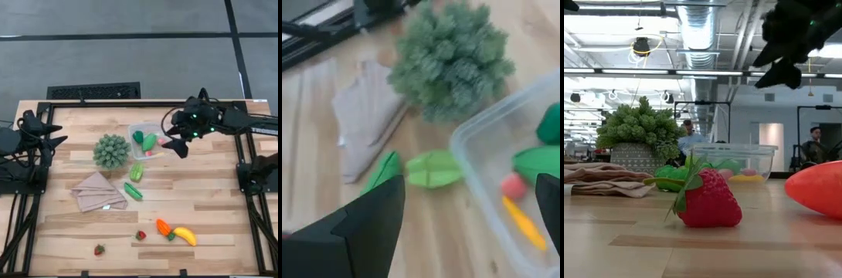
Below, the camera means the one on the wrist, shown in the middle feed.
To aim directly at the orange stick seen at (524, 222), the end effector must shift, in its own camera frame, down.
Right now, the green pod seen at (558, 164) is 0.172 meters from the gripper tips.
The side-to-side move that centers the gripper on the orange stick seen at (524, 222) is 0.070 meters right.
